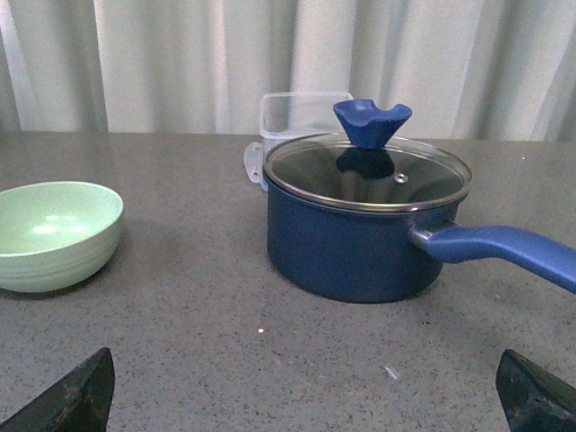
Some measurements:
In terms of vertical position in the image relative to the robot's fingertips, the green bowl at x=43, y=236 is further up.
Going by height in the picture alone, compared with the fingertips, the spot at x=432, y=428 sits lower.
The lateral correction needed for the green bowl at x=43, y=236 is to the left.
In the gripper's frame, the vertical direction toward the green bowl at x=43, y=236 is down.
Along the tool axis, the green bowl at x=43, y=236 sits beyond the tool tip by 311 mm.
